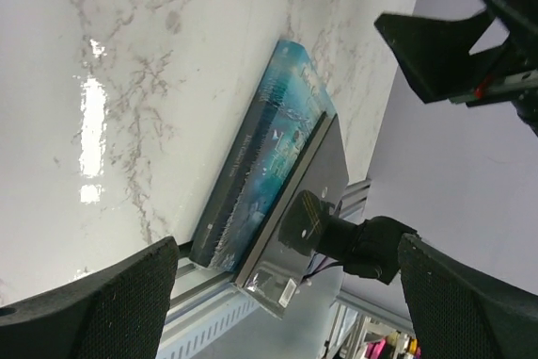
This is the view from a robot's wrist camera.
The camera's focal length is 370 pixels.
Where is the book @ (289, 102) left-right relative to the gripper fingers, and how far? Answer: right by 0.2 centimeters
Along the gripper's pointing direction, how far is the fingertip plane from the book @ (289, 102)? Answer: ~20.5 centimeters
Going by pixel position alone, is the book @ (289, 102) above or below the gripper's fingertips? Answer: above
